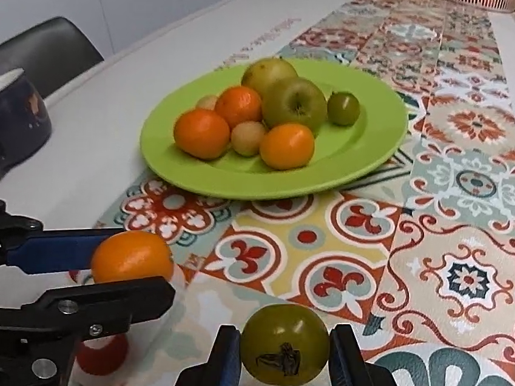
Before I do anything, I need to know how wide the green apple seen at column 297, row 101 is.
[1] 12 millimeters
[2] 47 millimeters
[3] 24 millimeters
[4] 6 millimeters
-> [2] 47 millimeters
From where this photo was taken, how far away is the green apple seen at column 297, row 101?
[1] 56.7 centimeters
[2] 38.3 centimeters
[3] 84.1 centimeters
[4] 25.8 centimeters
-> [4] 25.8 centimeters
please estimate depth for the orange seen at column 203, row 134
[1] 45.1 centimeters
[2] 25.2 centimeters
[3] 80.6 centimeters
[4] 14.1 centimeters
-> [2] 25.2 centimeters
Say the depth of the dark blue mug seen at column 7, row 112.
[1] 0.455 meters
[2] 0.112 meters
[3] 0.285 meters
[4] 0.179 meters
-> [3] 0.285 meters
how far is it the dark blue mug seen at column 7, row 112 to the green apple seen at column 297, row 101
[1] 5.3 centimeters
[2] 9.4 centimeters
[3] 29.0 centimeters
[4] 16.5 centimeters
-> [3] 29.0 centimeters
